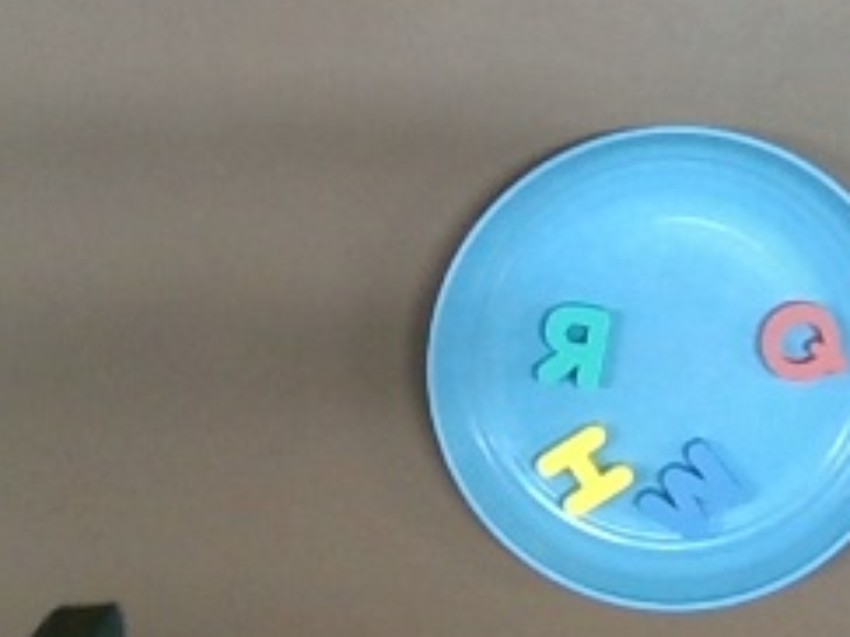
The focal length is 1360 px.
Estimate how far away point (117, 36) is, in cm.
54.9
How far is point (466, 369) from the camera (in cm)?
54.6
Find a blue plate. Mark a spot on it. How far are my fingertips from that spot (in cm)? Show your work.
Where the fingertips would meet: at (530, 618), depth ≈ 16.4 cm
Blue plate: at (676, 327), depth ≈ 55.6 cm
Forward = object depth - fingertip depth = 55.6 - 16.4 = 39.2 cm
Right of the fingertips ≈ 3.4 cm
Down from the fingertips ≈ 2.3 cm
Distance = √(forward² + right² + down²) = √(39.2² + 3.4² + 2.3²) = 39.4 cm
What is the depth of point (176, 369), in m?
0.56
